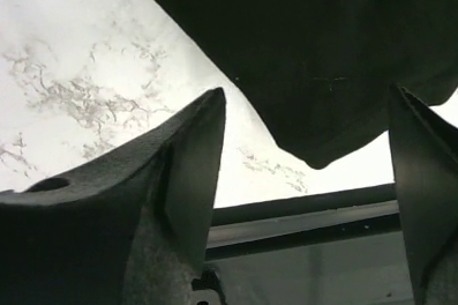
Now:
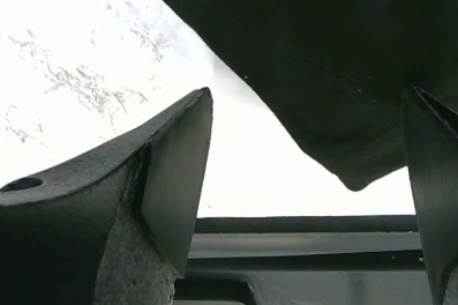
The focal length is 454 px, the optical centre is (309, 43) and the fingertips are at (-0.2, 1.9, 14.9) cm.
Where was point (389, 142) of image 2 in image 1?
[353, 133]
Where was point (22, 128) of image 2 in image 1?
out of view
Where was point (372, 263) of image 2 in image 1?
[324, 237]
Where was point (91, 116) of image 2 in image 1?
[79, 126]
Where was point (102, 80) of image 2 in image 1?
[96, 91]
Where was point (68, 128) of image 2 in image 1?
[52, 140]
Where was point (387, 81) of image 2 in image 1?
[354, 80]
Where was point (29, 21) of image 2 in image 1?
[27, 38]
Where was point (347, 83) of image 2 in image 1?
[321, 83]
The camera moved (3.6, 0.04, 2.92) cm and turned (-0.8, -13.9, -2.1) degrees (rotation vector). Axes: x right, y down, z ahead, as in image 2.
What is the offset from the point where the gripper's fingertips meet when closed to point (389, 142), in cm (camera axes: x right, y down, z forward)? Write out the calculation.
Match in image 1: (353, 133)
Lens distortion: small
Corrected for the turn = (353, 133) rotated by (0.8, 13.9, 2.1) degrees = (465, 135)
Parallax in x = 465 - 389 = 76 px
Pixels from centre = 465 - 309 = 156 px
Depth = (focal length * move right - pixels from centre * move ahead) / parallax = (454 * 3.6 - 156 * 2.92) / 76 = (1634.4 - 455.52) / 76 = 1178.88 / 76 = 15.5 cm
Right of the camera = (x - centre x) * depth / focal length = (389 - 309) * 15.5 / 454 = 2.7 cm
Down from the camera = (y - centre y) * depth / focal length = (142 - 43) * 15.5 / 454 = 3.4 cm
From the fingertips = (right, down, depth) - fingertips = (2.7, 3.4, 15.5) - (-0.2, 1.9, 14.9) = (2.9, 1.5, 0.6) cm
Between the fingers? maybe
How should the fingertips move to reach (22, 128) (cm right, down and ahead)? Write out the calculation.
Match in image 1: out of view, so can't triangulate
Depth by eye ≈ 18.5 cm
Right of the camera ≈ -11.9 cm
Down from the camera ≈ 3.5 cm
From the fingertips = (right, down, depth) - fingertips = (-11.9, 3.5, 18.5) - (-0.2, 1.9, 14.9) = (-11.7, 1.6, 3.6) cm
Between the fingers? no
